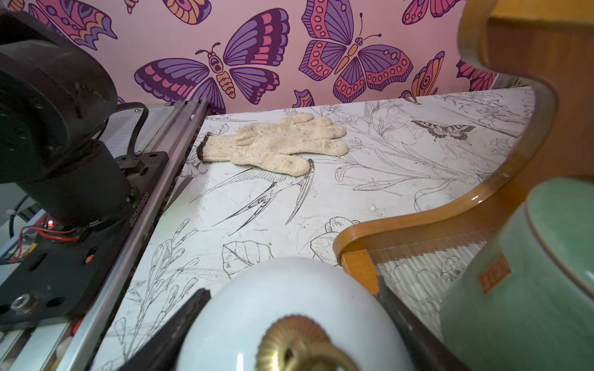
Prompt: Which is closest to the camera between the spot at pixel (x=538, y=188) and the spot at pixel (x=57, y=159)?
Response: spot at pixel (x=538, y=188)

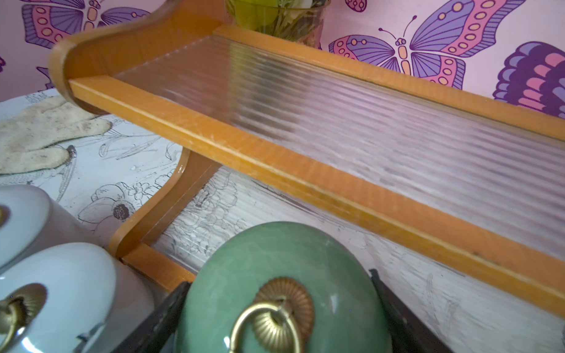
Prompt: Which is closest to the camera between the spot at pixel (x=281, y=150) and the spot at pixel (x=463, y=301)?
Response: spot at pixel (x=281, y=150)

